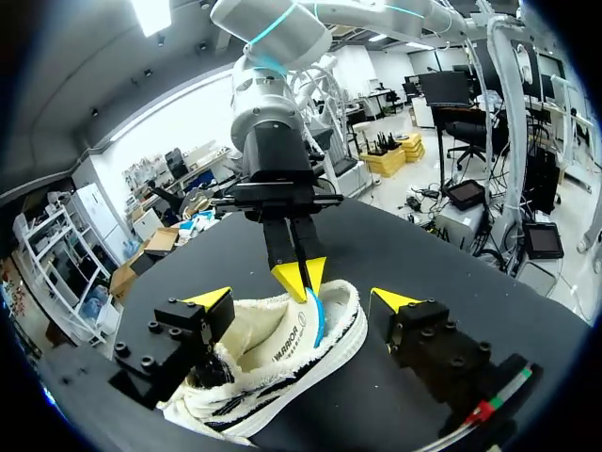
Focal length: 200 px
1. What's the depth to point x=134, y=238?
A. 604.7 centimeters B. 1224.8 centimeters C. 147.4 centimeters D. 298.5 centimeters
D.
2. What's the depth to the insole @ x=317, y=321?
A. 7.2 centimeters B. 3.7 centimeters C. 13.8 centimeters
C.
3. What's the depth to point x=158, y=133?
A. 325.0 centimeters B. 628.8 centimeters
A.
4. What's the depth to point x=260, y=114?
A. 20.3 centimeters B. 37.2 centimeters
A.
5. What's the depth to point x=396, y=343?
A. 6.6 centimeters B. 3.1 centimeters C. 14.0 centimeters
A.
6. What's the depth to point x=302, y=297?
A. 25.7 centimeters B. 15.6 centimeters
B.
